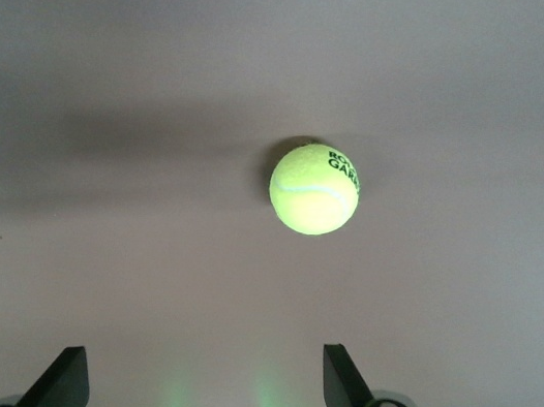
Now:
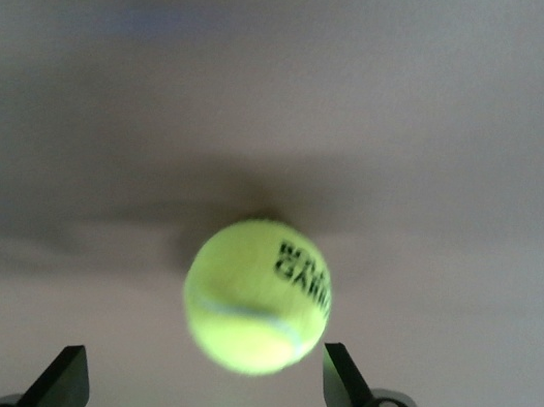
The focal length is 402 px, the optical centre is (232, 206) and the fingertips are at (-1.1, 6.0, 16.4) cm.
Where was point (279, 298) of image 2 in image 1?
[333, 178]
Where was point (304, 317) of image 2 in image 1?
[347, 190]
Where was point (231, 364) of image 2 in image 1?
[304, 227]
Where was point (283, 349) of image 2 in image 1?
[337, 210]
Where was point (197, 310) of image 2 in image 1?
[279, 192]
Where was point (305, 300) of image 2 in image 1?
[347, 179]
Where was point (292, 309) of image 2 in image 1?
[340, 186]
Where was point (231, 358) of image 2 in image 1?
[304, 221]
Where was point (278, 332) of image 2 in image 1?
[334, 198]
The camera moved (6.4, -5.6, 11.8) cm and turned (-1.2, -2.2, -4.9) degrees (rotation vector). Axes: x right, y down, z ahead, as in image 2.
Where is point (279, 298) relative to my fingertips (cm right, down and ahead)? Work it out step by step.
In image 1: (333, 178)
Lens distortion: small
Corrected for the turn = (333, 178) rotated by (1.2, 2.2, 4.9) degrees = (352, 179)
Shift in y = 179 - 298 = -119 px
Pixels from centre = 179 - 206 = -27 px
Depth = (focal length * move down - pixels from centre * move ahead) / shift = (402 * (-5.6) - (-27) * 11.8) / (-119) = (-2251.2 - (-318.6)) / (-119) = -1932.6 / (-119) = 16.2 cm
Right of the camera = (x - centre x) * depth / focal length = (279 - 232) * 16.2 / 402 = 1.9 cm
Down from the camera = (y - centre y) * depth / focal length = (298 - 206) * 16.2 / 402 = 3.7 cm
Offset = (right, down, depth) - fingertips = (1.9, 3.7, 16.2) - (-1.1, 6.0, 16.4) = (3.0, -2.3, -0.2) cm
Between the fingers? no
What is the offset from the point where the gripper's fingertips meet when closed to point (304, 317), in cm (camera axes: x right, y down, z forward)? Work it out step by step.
In image 1: (347, 190)
Lens distortion: small
Corrected for the turn = (347, 190) rotated by (1.2, 2.2, 4.9) degrees = (365, 192)
Shift in y = 192 - 317 = -125 px
Pixels from centre = 192 - 206 = -14 px
Depth = (focal length * move down - pixels from centre * move ahead) / shift = (402 * (-5.6) - (-14) * 11.8) / (-125) = (-2251.2 - (-165.2)) / (-125) = -2086 / (-125) = 16.7 cm
Right of the camera = (x - centre x) * depth / focal length = (304 - 232) * 16.7 / 402 = 3.0 cm
Down from the camera = (y - centre y) * depth / focal length = (317 - 206) * 16.7 / 402 = 4.6 cm
Offset = (right, down, depth) - fingertips = (3.0, 4.6, 16.7) - (-1.1, 6.0, 16.4) = (4.1, -1.4, 0.3) cm
Between the fingers? maybe
